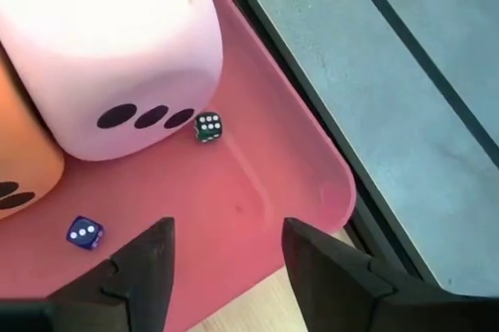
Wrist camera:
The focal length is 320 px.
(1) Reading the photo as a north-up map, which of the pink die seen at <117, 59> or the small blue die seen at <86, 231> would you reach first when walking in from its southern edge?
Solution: the small blue die
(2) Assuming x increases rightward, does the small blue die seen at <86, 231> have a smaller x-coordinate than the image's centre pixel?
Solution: yes
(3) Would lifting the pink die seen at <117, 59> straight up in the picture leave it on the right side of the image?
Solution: no
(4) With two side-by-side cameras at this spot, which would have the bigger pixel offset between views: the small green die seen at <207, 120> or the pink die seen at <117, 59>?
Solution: the pink die
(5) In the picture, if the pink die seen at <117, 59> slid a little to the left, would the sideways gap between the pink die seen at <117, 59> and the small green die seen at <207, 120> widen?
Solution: yes
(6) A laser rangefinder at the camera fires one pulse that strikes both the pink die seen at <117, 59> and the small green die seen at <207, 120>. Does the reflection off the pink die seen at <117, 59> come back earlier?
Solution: yes
